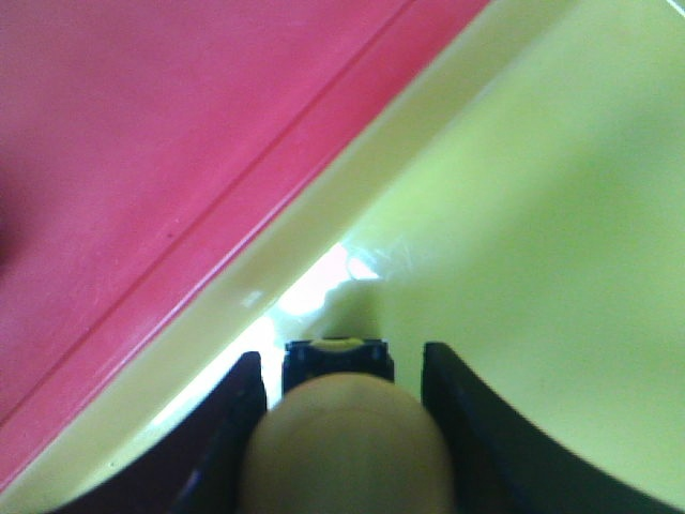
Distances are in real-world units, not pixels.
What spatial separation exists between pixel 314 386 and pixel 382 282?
67 millimetres

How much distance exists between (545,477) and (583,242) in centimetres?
9.9

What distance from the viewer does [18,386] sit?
0.583 ft

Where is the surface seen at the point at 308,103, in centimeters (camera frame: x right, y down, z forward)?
(-1.2, -4.4, 16.2)

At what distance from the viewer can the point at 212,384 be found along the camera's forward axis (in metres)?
0.163

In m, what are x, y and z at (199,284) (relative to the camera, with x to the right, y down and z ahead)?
(-0.042, 0.011, 0.150)

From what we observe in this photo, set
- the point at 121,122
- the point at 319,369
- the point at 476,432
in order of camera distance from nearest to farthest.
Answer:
the point at 476,432 < the point at 319,369 < the point at 121,122

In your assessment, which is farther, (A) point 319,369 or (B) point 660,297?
(B) point 660,297

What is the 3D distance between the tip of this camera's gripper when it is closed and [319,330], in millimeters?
44

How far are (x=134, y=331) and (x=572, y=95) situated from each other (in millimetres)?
143

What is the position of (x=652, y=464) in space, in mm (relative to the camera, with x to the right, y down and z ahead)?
(87, 62, 149)

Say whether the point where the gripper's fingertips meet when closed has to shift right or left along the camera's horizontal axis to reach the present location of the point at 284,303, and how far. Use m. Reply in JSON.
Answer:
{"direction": "left", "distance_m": 0.020}

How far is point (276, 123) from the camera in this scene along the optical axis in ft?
0.539

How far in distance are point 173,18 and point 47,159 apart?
0.061m

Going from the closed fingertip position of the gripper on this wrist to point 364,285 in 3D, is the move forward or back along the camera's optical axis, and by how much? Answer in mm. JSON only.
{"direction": "forward", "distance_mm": 42}

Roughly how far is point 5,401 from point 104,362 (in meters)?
0.054

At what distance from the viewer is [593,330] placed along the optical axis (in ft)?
0.495

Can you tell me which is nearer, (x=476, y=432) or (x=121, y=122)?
(x=476, y=432)

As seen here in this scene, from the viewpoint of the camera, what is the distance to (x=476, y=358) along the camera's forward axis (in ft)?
0.508

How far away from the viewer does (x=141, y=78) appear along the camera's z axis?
0.553 ft

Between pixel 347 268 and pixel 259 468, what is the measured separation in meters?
0.079

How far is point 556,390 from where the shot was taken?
0.501 feet

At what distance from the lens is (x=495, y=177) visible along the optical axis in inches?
6.05

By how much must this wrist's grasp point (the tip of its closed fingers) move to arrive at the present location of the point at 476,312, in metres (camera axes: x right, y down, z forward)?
(0.038, -0.012, 0.038)

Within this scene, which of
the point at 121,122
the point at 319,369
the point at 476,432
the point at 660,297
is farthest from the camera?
the point at 121,122

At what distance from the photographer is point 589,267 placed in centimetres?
15.1

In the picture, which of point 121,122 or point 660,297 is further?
point 121,122
